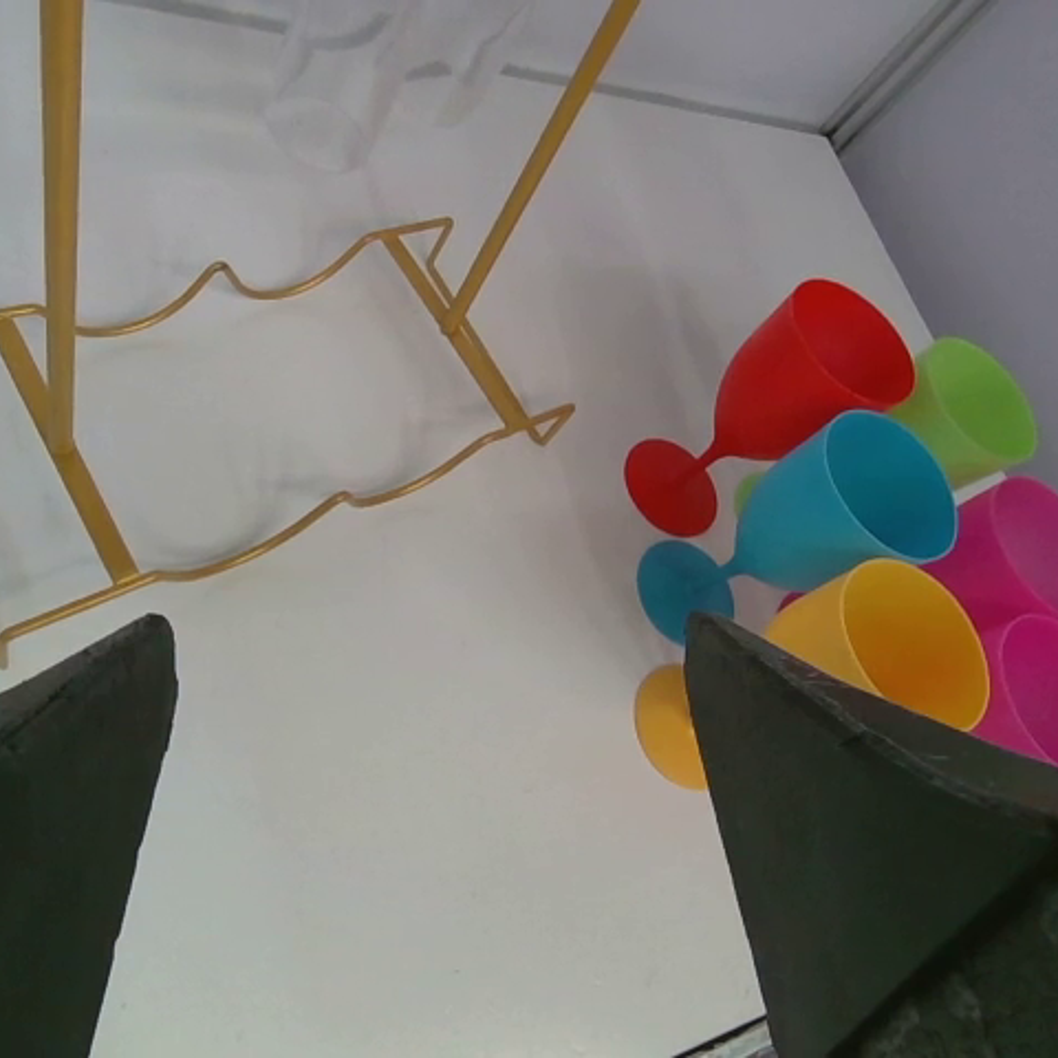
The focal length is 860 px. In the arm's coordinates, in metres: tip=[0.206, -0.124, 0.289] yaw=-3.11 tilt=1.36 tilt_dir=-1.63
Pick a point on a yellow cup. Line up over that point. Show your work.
Yellow cup: at (887, 629)
Spot straight below the gripper: (196, 835)
Offset right in the image ≈ 0.303 m
Offset up in the image ≈ 0.092 m
Image right, in the arm's axes = (cos(yaw), sin(yaw)) = (cos(-3.11), sin(-3.11)) = (-1.000, -0.032)
Image up, in the arm's axes = (-sin(yaw), cos(yaw)) = (0.032, -1.000)
Move = offset right * image right + offset up * image up = 0.303 * (-1.000, -0.032) + 0.092 * (0.032, -1.000) = (-0.300, -0.102) m
New position = tip + move = (0.206, -0.124) + (-0.300, -0.102) = (-0.094, -0.226) m
Length of the move = sqrt((-0.300)^2 + (-0.102)^2) = 0.317 m
Lined up before the move (within 0.02 m)? 0.317 >= 0.02, so no
